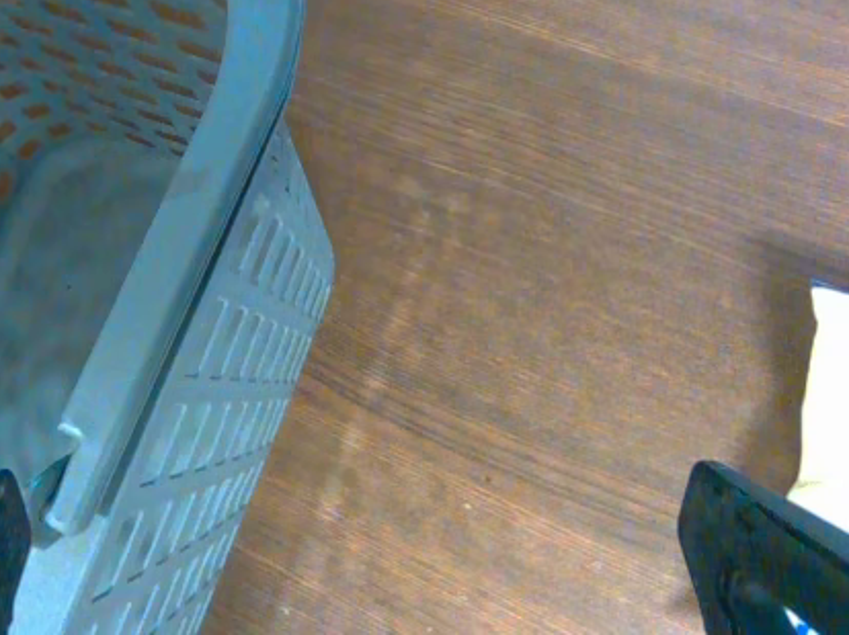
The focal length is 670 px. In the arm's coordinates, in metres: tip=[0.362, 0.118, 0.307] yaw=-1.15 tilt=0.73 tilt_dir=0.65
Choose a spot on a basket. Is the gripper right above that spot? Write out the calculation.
Basket: pixel (17, 269)
Going straight down, the gripper lands at: (458, 453)
Gap right in the picture ≈ -0.285 m
Gap up in the picture ≈ 0.113 m
Picture right, in the arm's axes = (cos(yaw), sin(yaw)) = (cos(-1.15), sin(-1.15)) = (0.408, -0.913)
Picture up, in the arm's axes = (-sin(yaw), cos(yaw)) = (0.913, 0.408)
Move = gap right * picture right + gap up * picture up = -0.285 * (0.408, -0.913) + 0.113 * (0.913, 0.408) = (-0.013, 0.306) m
New position = tip + move = (0.362, 0.118) + (-0.013, 0.306) = (0.349, 0.424) m
Length of the move = sqrt((-0.013)^2 + 0.306^2) = 0.306 m
Lined up (within 0.02 m)? 0.306 >= 0.02, so no
